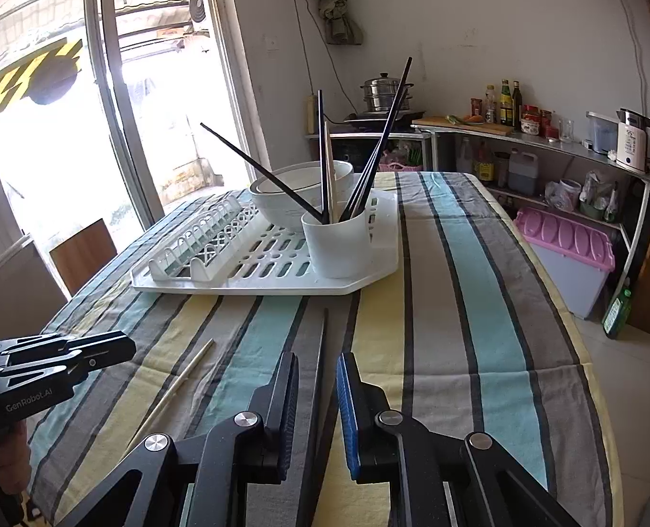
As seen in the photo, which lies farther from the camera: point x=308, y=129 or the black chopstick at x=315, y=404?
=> Point x=308, y=129.
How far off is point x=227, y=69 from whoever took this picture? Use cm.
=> 123.3 cm.
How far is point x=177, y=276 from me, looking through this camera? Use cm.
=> 38.1 cm.
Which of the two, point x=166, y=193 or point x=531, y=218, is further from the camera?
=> Point x=166, y=193.
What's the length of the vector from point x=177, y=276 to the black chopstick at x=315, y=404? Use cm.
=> 28.8 cm.
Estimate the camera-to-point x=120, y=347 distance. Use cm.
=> 16.6 cm.
